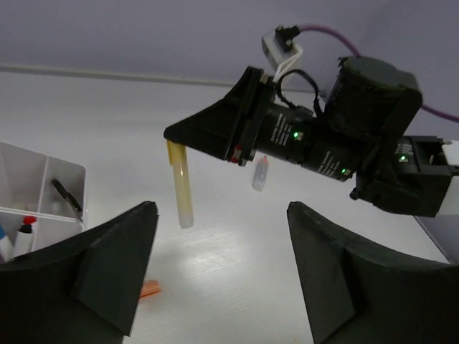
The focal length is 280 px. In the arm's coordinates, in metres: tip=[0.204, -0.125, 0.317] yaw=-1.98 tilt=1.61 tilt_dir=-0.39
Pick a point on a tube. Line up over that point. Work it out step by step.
Tube: at (183, 190)
Spot straight below the gripper: (148, 333)
Offset right in the picture ≈ -0.001 m
Offset up in the picture ≈ 0.123 m
Picture right, in the arm's axes = (cos(yaw), sin(yaw)) = (cos(-1.98), sin(-1.98)) = (-0.398, -0.917)
Picture up, in the arm's axes = (-sin(yaw), cos(yaw)) = (0.917, -0.398)
Move = offset right × picture right + offset up × picture up = -0.001 × (-0.398, -0.917) + 0.123 × (0.917, -0.398) = (0.113, -0.048) m
New position = tip + move = (0.204, -0.125) + (0.113, -0.048) = (0.317, -0.173) m
Distance to move = √(0.113² + (-0.048)²) = 0.123 m
Lined up to begin with (within 0.02 m)? 0.123 ≥ 0.02, so no
